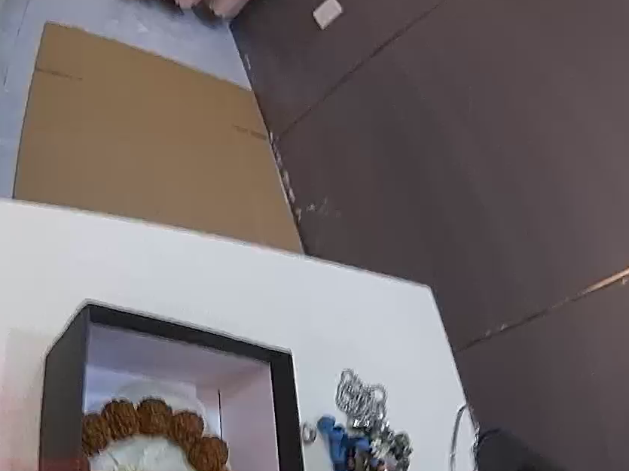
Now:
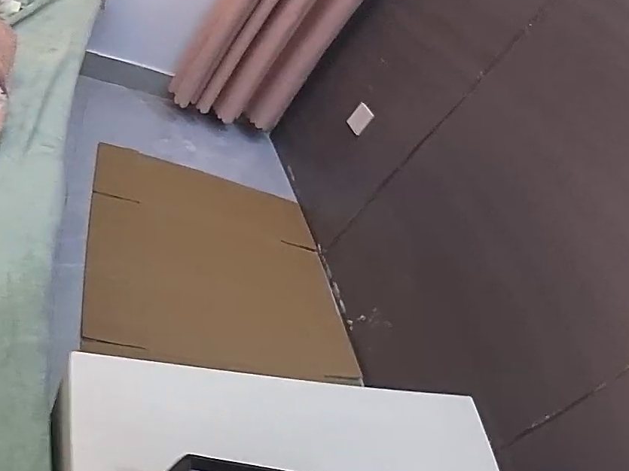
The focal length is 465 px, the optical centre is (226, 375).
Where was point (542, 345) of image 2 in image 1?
[502, 253]
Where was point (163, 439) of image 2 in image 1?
[65, 293]
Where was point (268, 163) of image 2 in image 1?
[224, 50]
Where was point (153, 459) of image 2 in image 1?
[52, 316]
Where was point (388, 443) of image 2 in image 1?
[337, 323]
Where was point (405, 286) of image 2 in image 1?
[360, 178]
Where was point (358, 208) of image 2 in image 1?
[316, 98]
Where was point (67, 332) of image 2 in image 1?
out of view
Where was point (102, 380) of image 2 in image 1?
[2, 228]
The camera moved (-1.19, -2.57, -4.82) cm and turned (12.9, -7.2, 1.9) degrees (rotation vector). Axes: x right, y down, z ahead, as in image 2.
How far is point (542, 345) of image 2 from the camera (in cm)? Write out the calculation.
In image 1: (502, 253)
Lens distortion: too large to triangulate
Depth ≈ 73.1 cm
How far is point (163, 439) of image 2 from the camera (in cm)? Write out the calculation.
In image 1: (65, 293)
Lens distortion: too large to triangulate
Depth ≈ 29.0 cm
